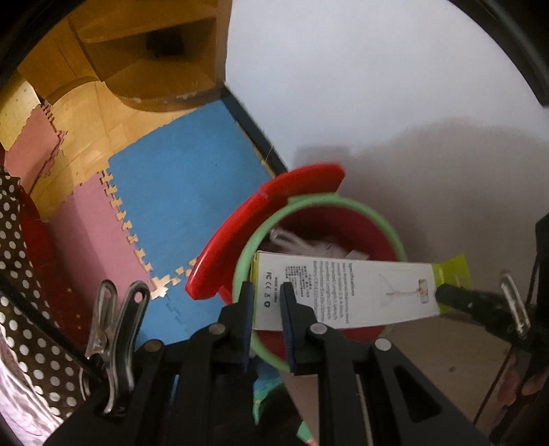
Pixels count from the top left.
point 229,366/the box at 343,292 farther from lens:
The box at 343,292
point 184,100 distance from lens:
639 millimetres
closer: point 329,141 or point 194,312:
Point 329,141
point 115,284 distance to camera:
627 millimetres
